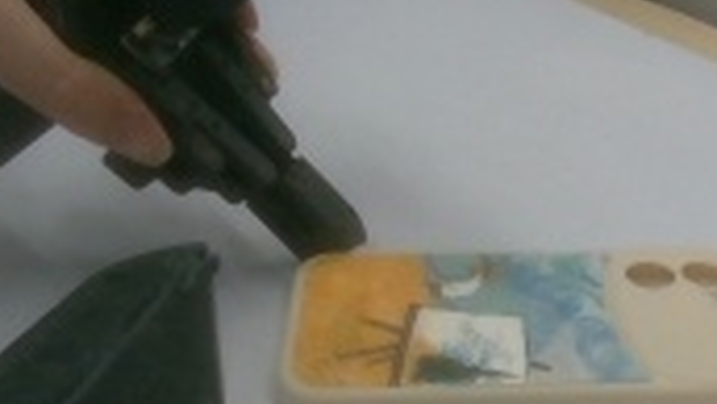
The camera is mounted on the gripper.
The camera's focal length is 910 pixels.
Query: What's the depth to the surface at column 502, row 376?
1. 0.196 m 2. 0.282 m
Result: 2
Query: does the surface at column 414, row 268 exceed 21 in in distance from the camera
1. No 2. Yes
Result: 1
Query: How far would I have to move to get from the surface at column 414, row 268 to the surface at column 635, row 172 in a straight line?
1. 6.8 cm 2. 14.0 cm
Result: 2
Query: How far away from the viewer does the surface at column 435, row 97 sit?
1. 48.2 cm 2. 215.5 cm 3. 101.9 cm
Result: 1
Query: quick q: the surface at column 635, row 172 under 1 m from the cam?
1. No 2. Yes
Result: 2
